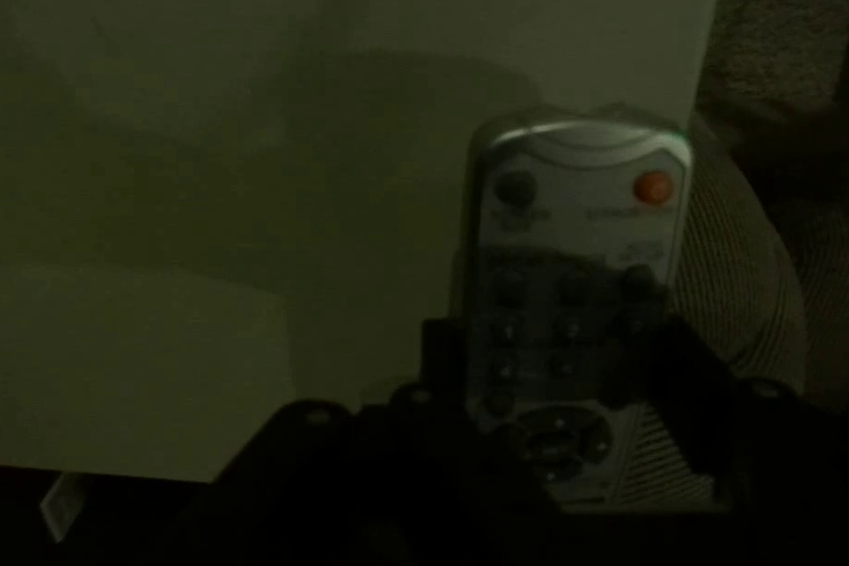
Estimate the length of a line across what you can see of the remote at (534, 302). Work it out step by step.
Physical size ~ 4.6 cm
Opposite edges: (463, 297), (663, 312)
Apparent size = sqrt((663 - 463)**2 + (312 - 297)**2) = 201 px
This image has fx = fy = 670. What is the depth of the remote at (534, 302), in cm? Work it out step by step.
Distance from the camera = focal length * physical size / apparent size = 670 * 4.6 / 201 = 15.3 cm
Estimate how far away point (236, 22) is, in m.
0.163
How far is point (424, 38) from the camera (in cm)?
16.0
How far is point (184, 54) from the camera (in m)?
0.168
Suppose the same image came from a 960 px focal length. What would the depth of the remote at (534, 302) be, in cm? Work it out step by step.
Distance from the camera = focal length * physical size / apparent size = 960 * 4.6 / 201 = 22.0 cm
